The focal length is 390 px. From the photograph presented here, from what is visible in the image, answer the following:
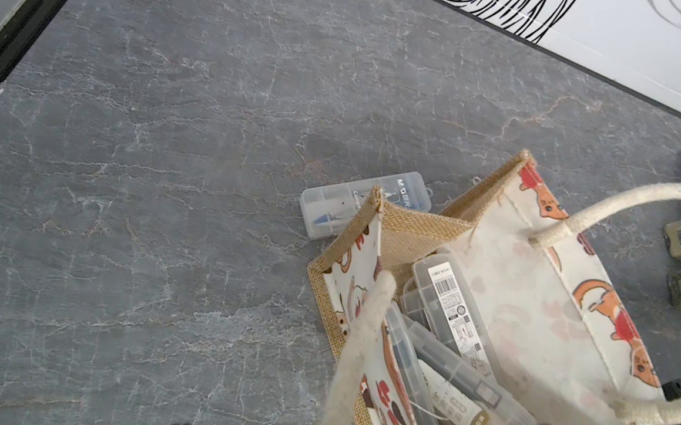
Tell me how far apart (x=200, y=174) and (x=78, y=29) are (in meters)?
0.173

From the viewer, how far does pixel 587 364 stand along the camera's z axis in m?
0.258

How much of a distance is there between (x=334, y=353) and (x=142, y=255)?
6.68 inches

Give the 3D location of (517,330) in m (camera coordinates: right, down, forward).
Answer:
(0.143, 0.089, 0.309)

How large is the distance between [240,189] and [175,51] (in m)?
0.150

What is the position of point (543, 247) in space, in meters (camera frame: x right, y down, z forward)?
(0.142, 0.023, 0.267)

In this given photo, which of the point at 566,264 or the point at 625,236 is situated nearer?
the point at 566,264

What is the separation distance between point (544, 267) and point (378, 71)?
276 millimetres

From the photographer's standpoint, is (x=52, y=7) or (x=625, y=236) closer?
(x=52, y=7)

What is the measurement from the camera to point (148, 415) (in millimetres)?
284

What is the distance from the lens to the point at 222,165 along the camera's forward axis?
36.4 centimetres

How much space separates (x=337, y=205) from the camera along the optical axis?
36.1cm

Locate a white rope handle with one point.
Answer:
(340,408)

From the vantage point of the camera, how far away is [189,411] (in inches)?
11.44

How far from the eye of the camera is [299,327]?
32.9cm

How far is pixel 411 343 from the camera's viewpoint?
293 millimetres

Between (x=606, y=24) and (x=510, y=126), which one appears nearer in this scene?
(x=510, y=126)

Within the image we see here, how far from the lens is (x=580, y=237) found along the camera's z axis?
254mm
